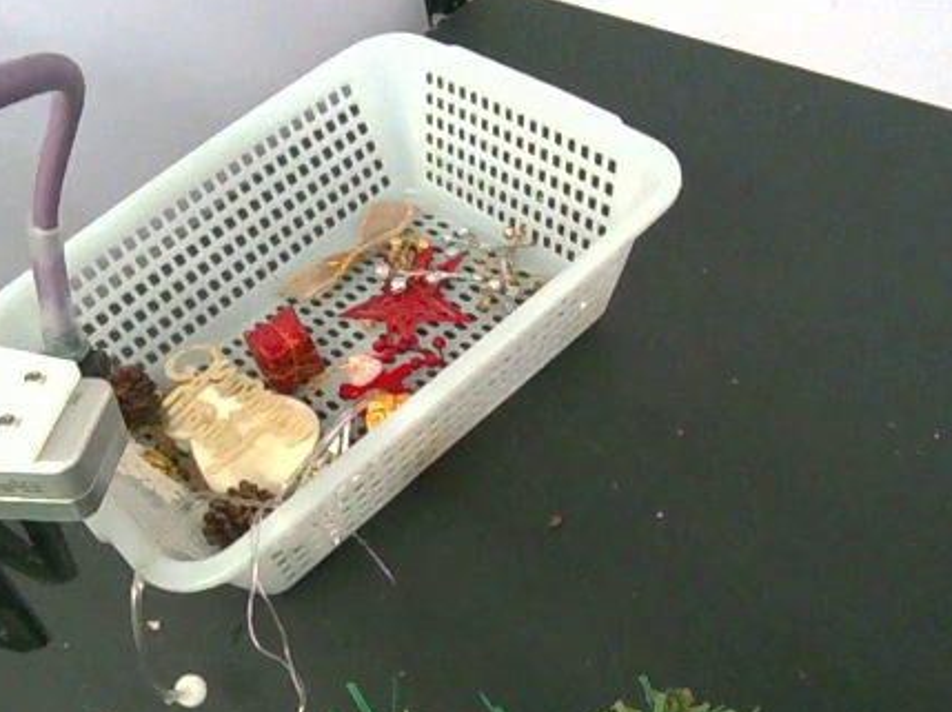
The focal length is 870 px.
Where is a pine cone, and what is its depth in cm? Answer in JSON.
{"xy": [229, 517], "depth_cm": 48.3}
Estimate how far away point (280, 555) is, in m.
0.437
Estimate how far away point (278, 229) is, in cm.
59.2
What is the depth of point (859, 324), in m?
0.499
